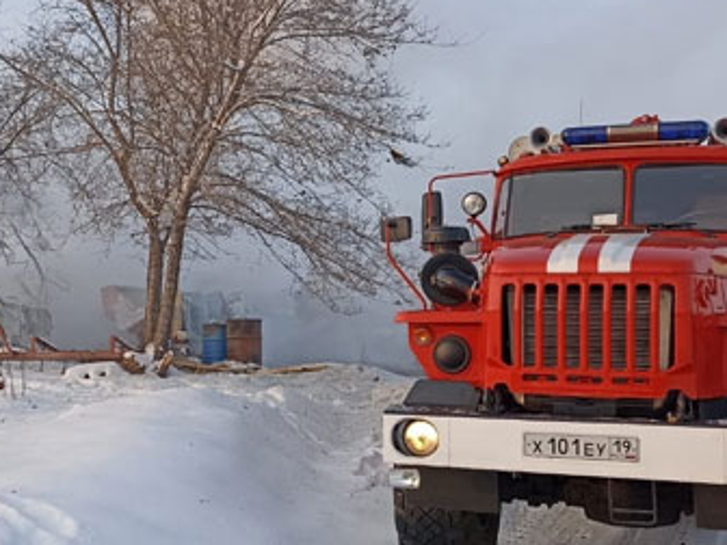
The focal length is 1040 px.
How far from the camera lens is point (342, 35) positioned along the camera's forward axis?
13.1m

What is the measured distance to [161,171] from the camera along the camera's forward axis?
1370 cm

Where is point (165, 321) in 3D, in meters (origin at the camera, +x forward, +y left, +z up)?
(14.65, 2.82, -0.69)

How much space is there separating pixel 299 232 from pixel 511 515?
6.23 metres

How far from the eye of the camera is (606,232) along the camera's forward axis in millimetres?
6510

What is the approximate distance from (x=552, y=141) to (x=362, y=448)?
15.4ft

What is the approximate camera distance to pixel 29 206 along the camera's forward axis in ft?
75.5

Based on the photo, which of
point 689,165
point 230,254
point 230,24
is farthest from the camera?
point 230,254

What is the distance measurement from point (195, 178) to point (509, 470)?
27.7 feet

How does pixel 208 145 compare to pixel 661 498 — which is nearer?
pixel 661 498

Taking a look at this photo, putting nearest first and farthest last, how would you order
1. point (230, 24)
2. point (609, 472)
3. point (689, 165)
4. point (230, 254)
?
point (609, 472) < point (689, 165) < point (230, 24) < point (230, 254)

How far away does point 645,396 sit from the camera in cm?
548

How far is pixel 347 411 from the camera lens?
13.4 meters

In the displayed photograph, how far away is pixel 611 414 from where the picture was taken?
18.4 feet

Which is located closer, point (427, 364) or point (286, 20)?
point (427, 364)

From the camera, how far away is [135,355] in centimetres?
1359

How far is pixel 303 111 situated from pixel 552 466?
8.36 m

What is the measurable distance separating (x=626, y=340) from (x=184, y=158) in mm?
8806

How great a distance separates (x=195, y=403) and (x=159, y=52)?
5.31 meters

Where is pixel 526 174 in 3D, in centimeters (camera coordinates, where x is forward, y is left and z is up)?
(710, -108, 66)

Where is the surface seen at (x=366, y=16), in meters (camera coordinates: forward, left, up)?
(13.05, -0.03, 3.21)

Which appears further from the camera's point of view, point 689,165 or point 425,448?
point 689,165

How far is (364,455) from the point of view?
9929 millimetres
